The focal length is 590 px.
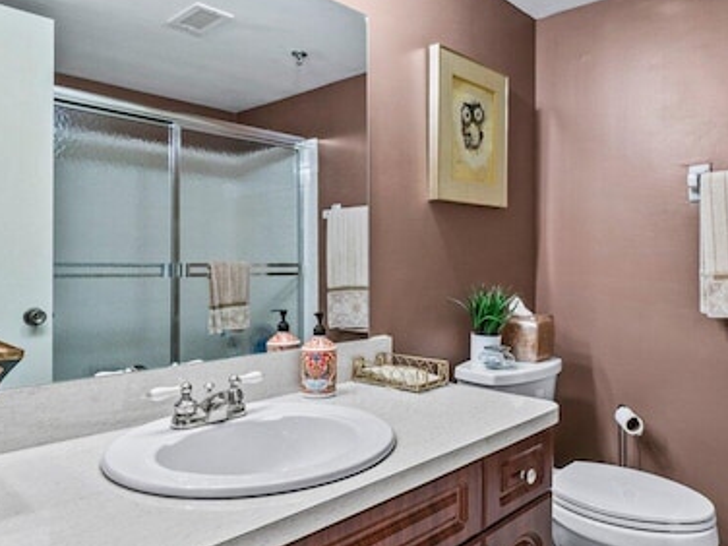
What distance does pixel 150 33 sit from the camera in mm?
1319

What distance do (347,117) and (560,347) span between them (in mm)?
1390

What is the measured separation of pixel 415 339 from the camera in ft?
6.34

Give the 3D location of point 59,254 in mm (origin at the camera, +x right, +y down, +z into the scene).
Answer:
(-574, -33, 1151)

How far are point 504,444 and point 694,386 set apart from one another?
1.29 metres

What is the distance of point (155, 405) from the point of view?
1.28 meters

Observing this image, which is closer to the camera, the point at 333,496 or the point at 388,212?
the point at 333,496

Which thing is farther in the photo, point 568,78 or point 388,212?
point 568,78

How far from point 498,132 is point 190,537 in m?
1.88

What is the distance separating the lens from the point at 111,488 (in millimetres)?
893

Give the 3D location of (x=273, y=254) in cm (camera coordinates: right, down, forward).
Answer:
(-23, -5, 153)

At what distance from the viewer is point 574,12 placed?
2417 millimetres

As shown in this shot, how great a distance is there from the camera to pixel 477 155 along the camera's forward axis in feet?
7.00

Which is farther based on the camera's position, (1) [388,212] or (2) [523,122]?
(2) [523,122]

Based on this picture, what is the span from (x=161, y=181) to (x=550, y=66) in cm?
183

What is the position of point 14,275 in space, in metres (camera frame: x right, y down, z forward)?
(-0.63, 0.01, 1.10)

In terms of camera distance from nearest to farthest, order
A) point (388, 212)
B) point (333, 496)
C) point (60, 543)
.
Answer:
1. point (60, 543)
2. point (333, 496)
3. point (388, 212)

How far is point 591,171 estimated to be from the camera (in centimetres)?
235

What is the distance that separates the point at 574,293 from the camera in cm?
241

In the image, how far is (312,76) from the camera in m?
1.60

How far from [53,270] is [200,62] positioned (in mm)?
577

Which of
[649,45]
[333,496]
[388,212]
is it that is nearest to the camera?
[333,496]

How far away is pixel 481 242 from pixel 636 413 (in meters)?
0.90
